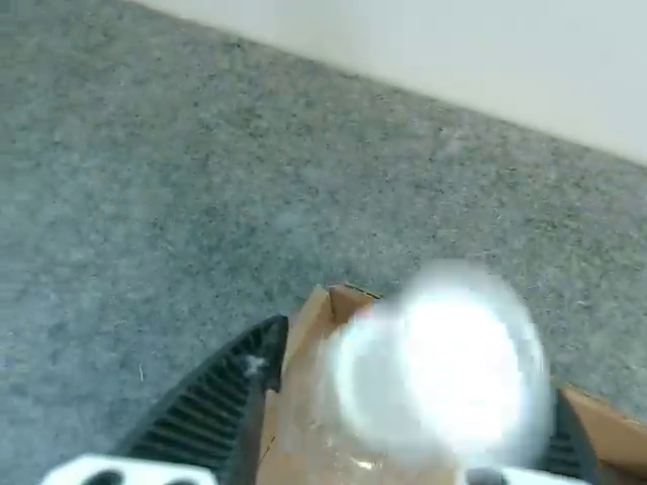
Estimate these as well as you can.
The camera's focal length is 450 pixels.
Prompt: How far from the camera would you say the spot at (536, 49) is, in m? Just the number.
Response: 0.236

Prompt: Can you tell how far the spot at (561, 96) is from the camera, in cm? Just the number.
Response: 25.2

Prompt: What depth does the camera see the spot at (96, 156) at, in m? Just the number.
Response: 0.245

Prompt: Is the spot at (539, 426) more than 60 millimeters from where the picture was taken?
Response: yes

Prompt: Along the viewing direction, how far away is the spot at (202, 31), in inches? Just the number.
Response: 11.7

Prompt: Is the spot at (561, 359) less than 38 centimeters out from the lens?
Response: yes

